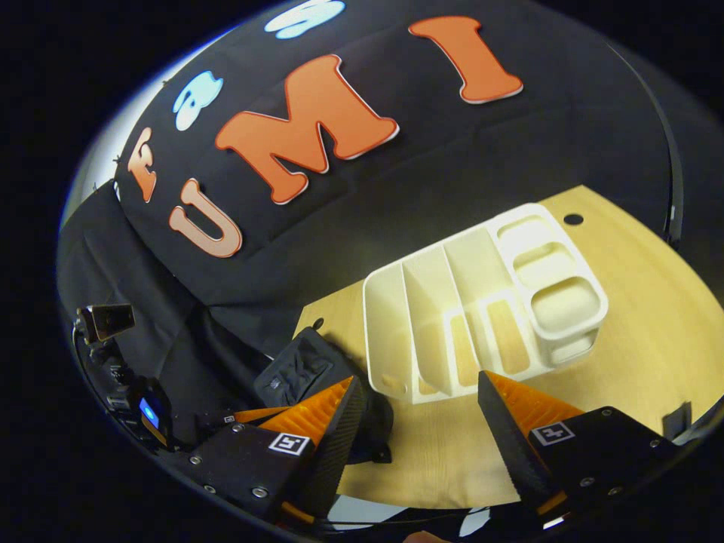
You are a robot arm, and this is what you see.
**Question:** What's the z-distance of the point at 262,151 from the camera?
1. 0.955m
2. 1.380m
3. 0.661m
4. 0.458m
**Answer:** 4

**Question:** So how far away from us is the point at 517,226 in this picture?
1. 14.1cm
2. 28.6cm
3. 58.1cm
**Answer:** 2

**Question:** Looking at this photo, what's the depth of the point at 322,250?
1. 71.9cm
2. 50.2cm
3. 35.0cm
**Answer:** 1

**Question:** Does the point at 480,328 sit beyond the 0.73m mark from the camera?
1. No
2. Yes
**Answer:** 1

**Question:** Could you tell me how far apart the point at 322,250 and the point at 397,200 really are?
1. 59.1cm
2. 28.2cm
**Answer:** 2

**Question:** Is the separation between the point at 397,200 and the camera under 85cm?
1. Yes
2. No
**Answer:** 1

